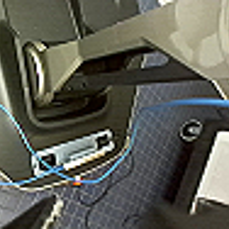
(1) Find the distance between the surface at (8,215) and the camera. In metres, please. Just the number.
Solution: 0.71
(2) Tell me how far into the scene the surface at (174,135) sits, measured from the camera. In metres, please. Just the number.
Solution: 1.39
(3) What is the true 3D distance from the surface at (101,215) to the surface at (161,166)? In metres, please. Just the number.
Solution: 0.48
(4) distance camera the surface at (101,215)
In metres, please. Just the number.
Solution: 1.02
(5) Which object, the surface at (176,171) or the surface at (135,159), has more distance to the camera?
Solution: surface at (176,171)
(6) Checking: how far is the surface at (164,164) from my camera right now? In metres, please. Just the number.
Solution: 1.34
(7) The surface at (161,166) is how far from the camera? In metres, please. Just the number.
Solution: 1.32
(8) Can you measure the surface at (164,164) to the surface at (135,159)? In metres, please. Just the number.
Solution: 0.26
